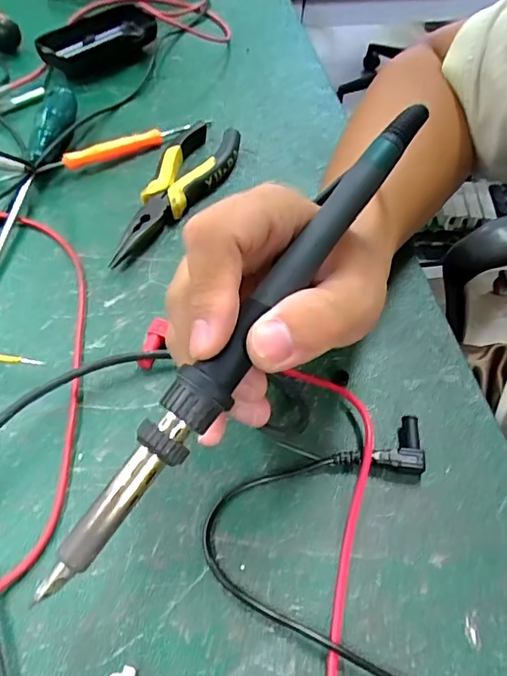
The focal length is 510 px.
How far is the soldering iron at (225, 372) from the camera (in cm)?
18.4
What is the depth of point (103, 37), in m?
0.452
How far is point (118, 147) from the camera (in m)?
0.387
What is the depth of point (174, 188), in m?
0.357
